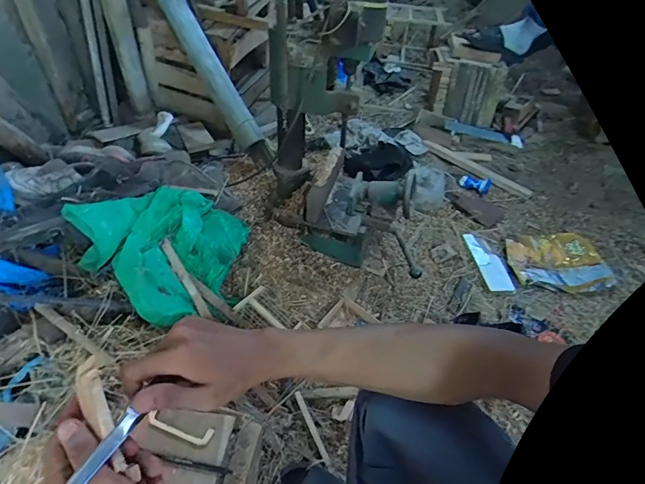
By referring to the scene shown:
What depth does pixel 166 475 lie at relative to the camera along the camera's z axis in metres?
0.58

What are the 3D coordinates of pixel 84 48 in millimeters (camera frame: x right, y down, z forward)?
(-810, -657, 1441)

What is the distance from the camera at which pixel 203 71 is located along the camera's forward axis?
1.30m

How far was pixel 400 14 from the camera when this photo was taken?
2.13 metres

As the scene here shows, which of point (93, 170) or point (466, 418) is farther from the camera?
point (93, 170)

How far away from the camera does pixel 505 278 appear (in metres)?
1.20

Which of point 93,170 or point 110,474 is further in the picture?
point 93,170

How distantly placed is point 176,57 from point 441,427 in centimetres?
149.0

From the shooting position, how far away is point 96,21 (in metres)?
1.37

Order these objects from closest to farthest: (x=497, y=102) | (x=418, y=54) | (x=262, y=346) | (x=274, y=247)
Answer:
(x=262, y=346) → (x=274, y=247) → (x=497, y=102) → (x=418, y=54)

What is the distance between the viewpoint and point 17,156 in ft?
4.02

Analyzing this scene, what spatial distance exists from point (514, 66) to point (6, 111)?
6.753 ft

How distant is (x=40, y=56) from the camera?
4.320 ft

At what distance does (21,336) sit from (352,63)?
2.773 feet

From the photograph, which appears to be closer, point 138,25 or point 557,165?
point 138,25

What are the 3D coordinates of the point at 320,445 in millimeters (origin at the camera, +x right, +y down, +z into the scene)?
(-3, 403, 839)

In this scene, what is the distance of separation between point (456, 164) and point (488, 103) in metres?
0.58

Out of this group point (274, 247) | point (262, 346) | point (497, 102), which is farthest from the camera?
point (497, 102)

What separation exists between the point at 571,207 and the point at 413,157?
0.57 m

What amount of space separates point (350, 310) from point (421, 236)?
400mm

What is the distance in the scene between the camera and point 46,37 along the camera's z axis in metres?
1.31

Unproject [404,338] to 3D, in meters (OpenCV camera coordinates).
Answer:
(0.077, 0.091, 0.400)

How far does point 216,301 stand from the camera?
0.95m
